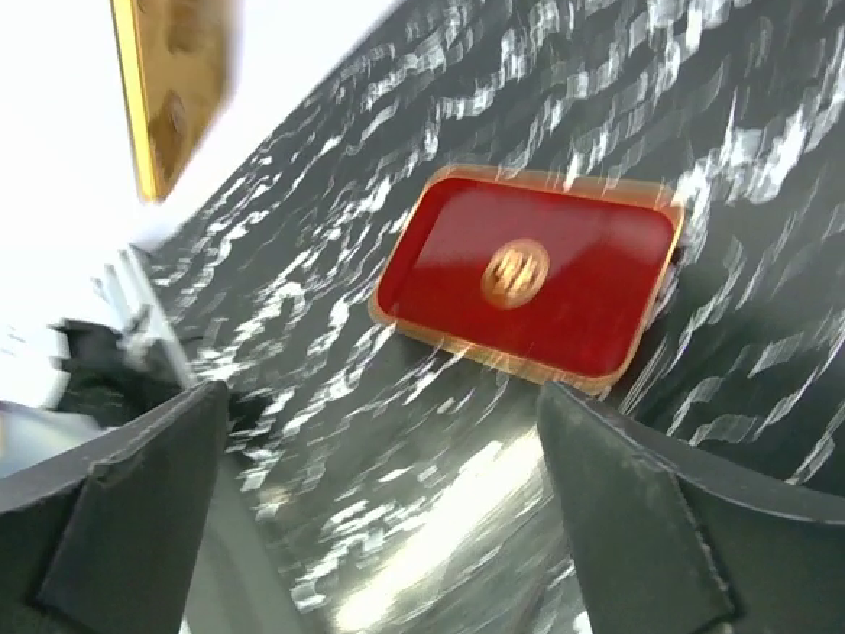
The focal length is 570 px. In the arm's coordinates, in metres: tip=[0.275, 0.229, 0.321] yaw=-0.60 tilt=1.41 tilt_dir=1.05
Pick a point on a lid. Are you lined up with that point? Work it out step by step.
Lid: at (524, 274)
Where the gripper would land if lowered straight down: (580, 545)
Error right in the image ≈ -0.008 m
Error up in the image ≈ 0.220 m
Image right, in the arm's axes = (cos(yaw), sin(yaw)) = (cos(-0.60), sin(-0.60)) = (0.825, -0.565)
Image up, in the arm's axes = (-sin(yaw), cos(yaw)) = (0.565, 0.825)
Move = error right × image right + error up × image up = -0.008 × (0.825, -0.565) + 0.220 × (0.565, 0.825) = (0.118, 0.186) m
New position = tip + move = (0.275, 0.229) + (0.118, 0.186) = (0.393, 0.415) m
Distance to move = √(0.118² + 0.186²) = 0.220 m
Lined up (within 0.02 m)? 0.220 ≥ 0.02, so no
